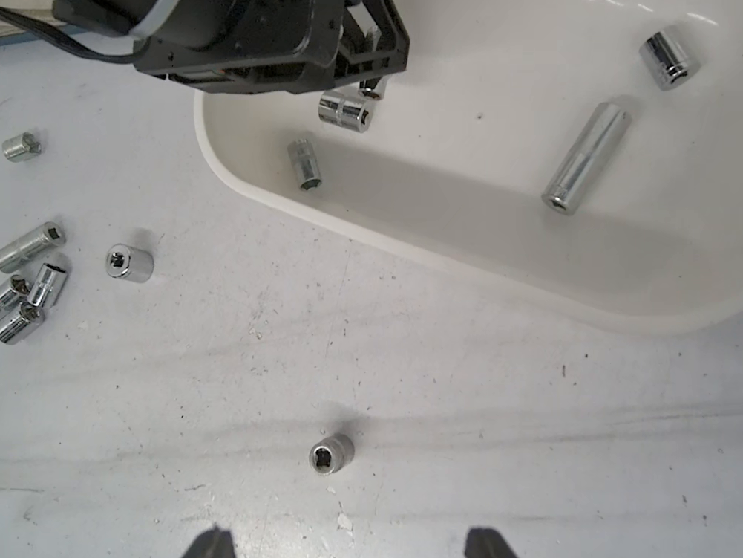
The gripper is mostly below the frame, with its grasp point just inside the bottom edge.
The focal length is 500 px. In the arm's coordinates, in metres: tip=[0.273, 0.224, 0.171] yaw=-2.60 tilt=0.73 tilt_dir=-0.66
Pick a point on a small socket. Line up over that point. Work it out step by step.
Small socket: pixel (127, 264)
Where the gripper would land: (452, 453)
Offset right in the picture ≈ -0.186 m
Offset up in the picture ≈ 0.094 m
Picture right, in the arm's axes = (cos(yaw), sin(yaw)) = (cos(-2.60), sin(-2.60)) = (-0.857, -0.516)
Picture up, in the arm's axes = (-sin(yaw), cos(yaw)) = (0.516, -0.857)
Move = offset right × picture right + offset up × picture up = -0.186 × (-0.857, -0.516) + 0.094 × (0.516, -0.857) = (0.208, 0.015) m
New position = tip + move = (0.273, 0.224) + (0.208, 0.015) = (0.481, 0.239) m
Distance to move = √(0.208² + 0.015²) = 0.209 m
Lined up before the move (within 0.02 m)? 0.209 ≥ 0.02, so no
